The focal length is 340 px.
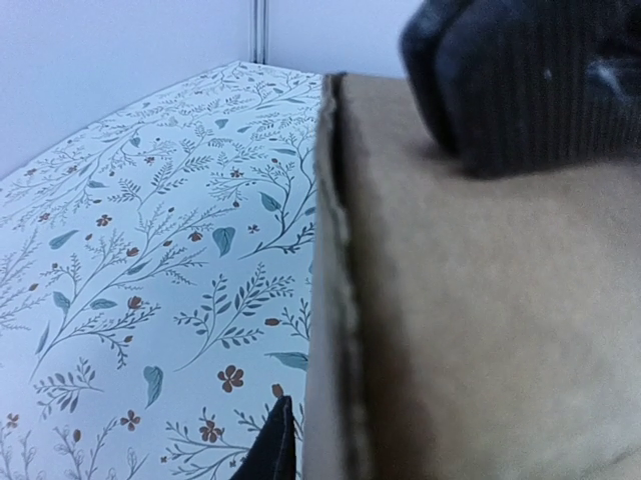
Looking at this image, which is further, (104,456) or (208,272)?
(208,272)

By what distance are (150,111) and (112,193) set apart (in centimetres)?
21.6

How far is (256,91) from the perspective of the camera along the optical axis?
20.77 inches

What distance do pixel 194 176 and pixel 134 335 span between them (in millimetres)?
187

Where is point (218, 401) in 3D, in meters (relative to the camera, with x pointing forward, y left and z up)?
(0.178, 0.057, -0.097)

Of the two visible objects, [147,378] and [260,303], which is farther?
[260,303]

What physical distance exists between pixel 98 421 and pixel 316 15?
0.732 m

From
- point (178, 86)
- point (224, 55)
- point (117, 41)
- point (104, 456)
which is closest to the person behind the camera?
point (104, 456)

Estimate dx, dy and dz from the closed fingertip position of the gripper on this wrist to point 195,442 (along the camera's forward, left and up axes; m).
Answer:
(0.065, 0.068, -0.063)

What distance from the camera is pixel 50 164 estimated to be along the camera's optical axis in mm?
346

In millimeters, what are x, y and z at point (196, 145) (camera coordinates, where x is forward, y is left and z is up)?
(386, 146, 108)

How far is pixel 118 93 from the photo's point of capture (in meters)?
0.455

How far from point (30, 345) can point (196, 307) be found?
136 mm

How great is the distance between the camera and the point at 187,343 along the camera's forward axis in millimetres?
203

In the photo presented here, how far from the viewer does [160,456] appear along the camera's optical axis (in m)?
0.148

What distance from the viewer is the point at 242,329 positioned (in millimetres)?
216

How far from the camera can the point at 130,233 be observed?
0.270m

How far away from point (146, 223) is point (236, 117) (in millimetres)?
231

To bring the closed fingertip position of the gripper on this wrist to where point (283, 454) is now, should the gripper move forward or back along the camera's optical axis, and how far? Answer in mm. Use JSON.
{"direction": "back", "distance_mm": 27}

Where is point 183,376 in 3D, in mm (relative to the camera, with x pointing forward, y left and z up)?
(186, 82, -87)

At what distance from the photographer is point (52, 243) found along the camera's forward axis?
0.252m

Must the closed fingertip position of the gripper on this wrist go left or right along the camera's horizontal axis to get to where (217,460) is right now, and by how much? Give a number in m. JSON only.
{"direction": "left", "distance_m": 0.054}

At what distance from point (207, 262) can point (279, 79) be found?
0.446 m

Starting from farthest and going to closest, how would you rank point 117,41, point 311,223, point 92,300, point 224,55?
1. point 224,55
2. point 117,41
3. point 311,223
4. point 92,300

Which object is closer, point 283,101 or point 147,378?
point 147,378

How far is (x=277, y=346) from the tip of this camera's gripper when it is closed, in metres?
0.120

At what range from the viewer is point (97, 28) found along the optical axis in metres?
0.365
